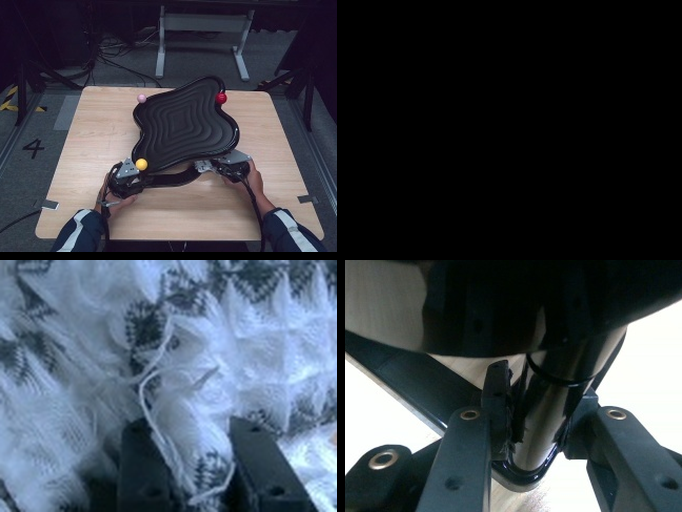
**Is the point at (266, 439) further back in the scene than the point at (285, 424)? Write 1 for yes and 0 for no.**
0

**Is the point at (14, 490) further back in the scene than the point at (269, 270)? Write 1 for yes and 0 for no.**
0

**From where this photo was taken, how far away is the white cloth @ (125, 343) in cm?**
about 9.5 cm

**What depth would a depth sensor at the camera report for the point at (182, 359) in cm?**
about 9.5 cm

**Quick one: depth of the point at (237, 424) in cm?**
about 9.7 cm

**How far off is the point at (285, 424) from the white cloth @ (125, 343) in cm?**
about 4.2 cm

